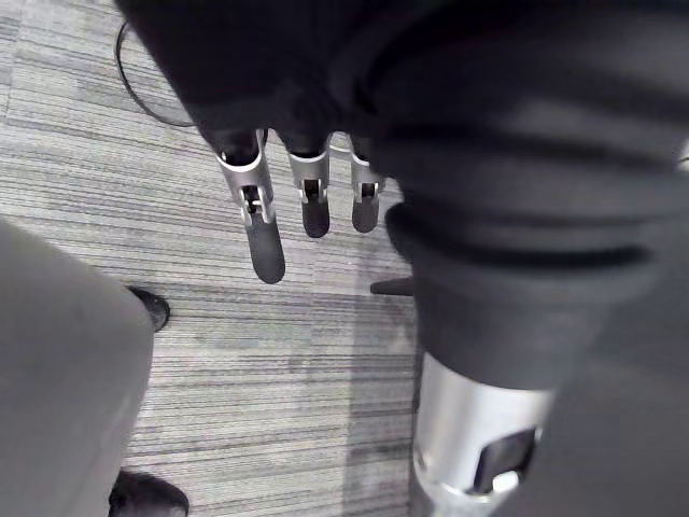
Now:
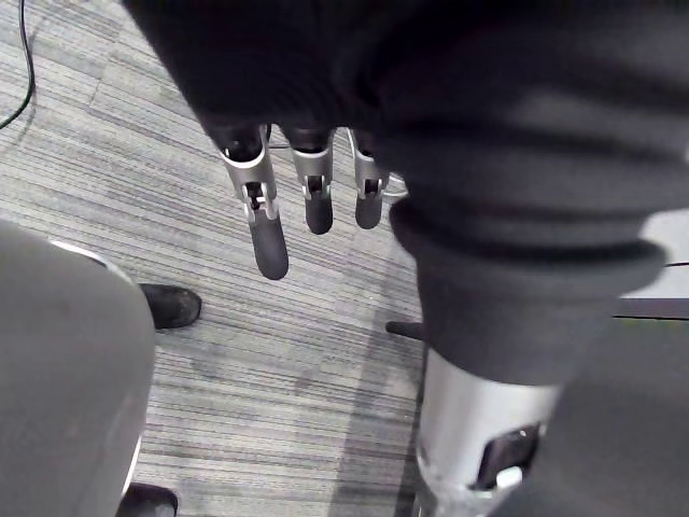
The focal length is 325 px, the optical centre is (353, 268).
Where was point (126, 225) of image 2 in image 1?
[75, 235]
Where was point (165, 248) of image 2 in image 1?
[121, 251]
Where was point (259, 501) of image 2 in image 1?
[275, 477]
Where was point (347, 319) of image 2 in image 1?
[329, 289]
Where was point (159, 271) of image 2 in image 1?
[122, 276]
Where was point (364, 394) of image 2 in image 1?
[360, 359]
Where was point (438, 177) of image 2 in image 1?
on the gripper
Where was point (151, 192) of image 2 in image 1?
[92, 195]
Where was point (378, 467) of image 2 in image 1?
[387, 425]
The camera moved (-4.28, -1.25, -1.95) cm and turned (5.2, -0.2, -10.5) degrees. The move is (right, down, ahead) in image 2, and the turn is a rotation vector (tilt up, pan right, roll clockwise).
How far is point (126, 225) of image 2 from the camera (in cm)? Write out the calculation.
Same point in image 1: (75, 235)
Lens distortion: small
With the camera's turn undone = (75, 235) rotated by (-5.2, 0.2, 10.5) degrees = (88, 215)
Shift in x = 88 − 126 = -38 px
Pixels from centre = 88 − 353 = -265 px
Depth = (focal length × move right − pixels from centre × move ahead) ÷ shift = (325 × (-4.28) − (-265) × (-1.95)) ÷ (-38) = (-1391 − 516.75) ÷ (-38) = -1907.75 ÷ (-38) = 50.2 cm
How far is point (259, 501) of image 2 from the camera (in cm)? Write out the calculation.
Same point in image 1: (275, 477)
Lens distortion: small
With the camera's turn undone = (275, 477) rotated by (-5.2, 0.2, 10.5) degrees = (229, 502)
Shift in x = 229 − 259 = -30 px
Pixels from centre = 229 − 353 = -124 px
Depth = (focal length × move right − pixels from centre × move ahead) ÷ shift = (325 × (-4.28) − (-124) × (-1.95)) ÷ (-30) = (-1391 − 241.8) ÷ (-30) = -1632.8 ÷ (-30) = 54.4 cm
